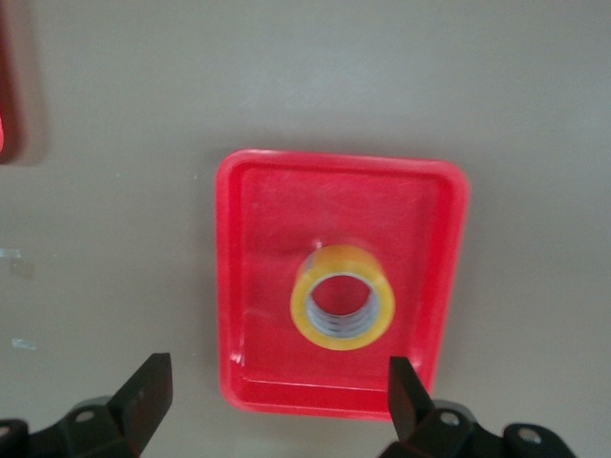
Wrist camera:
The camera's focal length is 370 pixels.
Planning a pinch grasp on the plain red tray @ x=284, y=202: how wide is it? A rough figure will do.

Close to 0.26 meters.

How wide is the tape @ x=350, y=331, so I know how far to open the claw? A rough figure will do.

Probably around 0.11 meters.

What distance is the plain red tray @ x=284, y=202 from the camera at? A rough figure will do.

About 0.42 meters from the camera.

